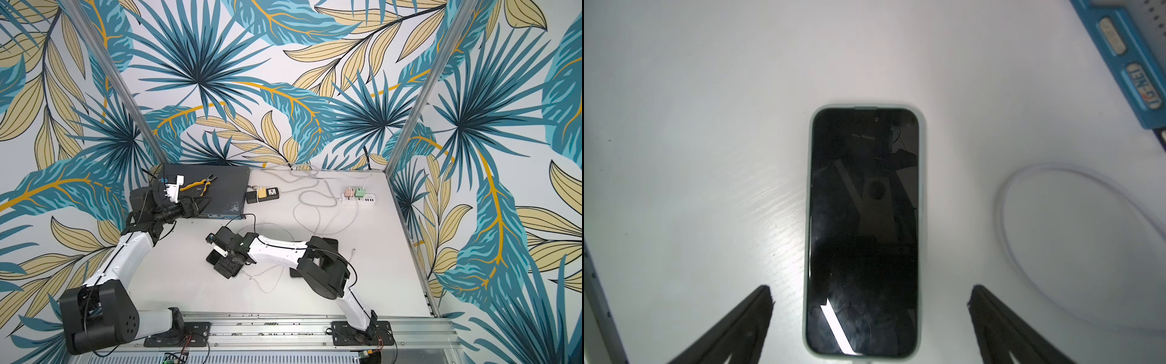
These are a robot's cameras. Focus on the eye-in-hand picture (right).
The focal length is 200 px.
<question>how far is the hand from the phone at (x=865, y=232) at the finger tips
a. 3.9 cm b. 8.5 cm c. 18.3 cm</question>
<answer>a</answer>
